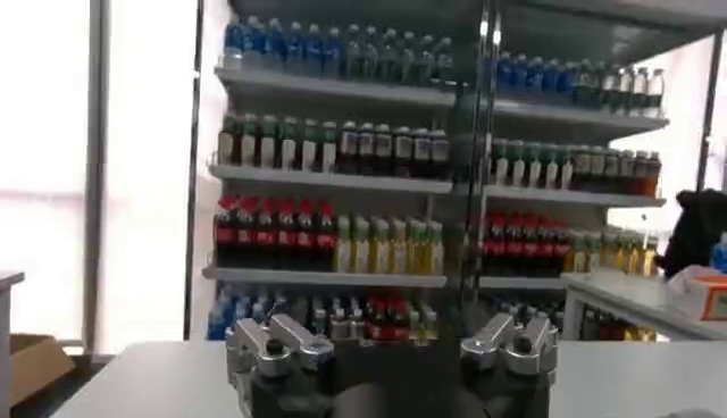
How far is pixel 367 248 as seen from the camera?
139.4cm

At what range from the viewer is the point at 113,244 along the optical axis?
1.818m

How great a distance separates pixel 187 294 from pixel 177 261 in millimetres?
756

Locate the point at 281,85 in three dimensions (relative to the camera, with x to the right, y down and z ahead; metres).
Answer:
(-0.303, -0.464, 1.356)

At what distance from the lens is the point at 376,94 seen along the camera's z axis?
1400mm

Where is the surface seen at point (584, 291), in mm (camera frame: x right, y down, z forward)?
(748, 264, 1267)

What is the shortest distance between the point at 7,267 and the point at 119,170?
680 mm

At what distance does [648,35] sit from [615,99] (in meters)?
0.293

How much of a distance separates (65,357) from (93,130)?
1050mm

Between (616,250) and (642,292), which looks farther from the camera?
(616,250)

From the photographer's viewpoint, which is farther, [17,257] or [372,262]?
[17,257]

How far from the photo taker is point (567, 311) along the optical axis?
1340mm

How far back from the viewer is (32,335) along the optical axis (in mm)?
1754

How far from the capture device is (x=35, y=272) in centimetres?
178.0

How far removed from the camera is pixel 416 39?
150.5 cm

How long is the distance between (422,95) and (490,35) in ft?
1.061

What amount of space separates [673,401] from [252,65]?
1437mm

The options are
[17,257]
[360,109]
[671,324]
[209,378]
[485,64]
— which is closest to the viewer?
[209,378]

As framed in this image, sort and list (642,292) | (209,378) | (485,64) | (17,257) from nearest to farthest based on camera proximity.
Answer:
(209,378) → (642,292) → (485,64) → (17,257)

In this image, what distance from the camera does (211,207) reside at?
54.06 inches

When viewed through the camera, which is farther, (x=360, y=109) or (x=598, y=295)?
(x=360, y=109)

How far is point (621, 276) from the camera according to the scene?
4.153ft

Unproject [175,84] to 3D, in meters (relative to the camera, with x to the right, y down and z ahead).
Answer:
(-0.919, -0.627, 1.810)
